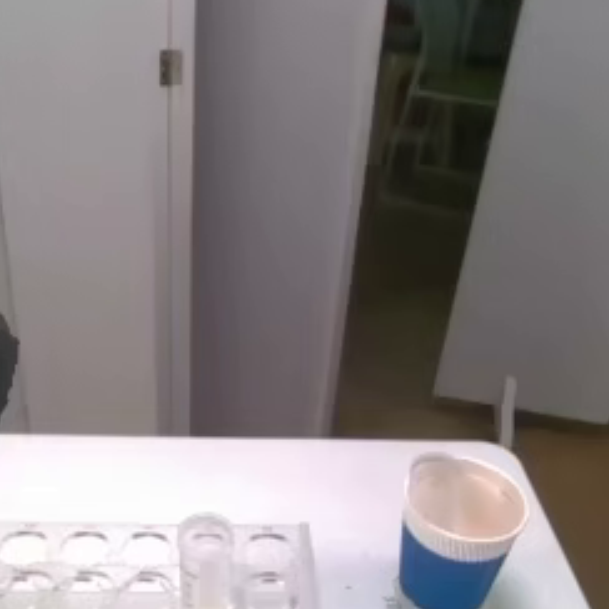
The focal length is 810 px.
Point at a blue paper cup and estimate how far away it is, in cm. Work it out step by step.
Position in the image: (462, 495)
Opposite edges: (402, 533), (514, 541)
Apparent span = sqrt((514 - 402)**2 + (541 - 533)**2) = 112 px
Actual span ~ 6.6 cm
Distance = focal length * actual span / apparent span = 810 * 6.6 / 112 = 47.7 cm
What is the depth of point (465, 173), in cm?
277.9
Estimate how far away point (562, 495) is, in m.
1.676
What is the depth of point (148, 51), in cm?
98.7
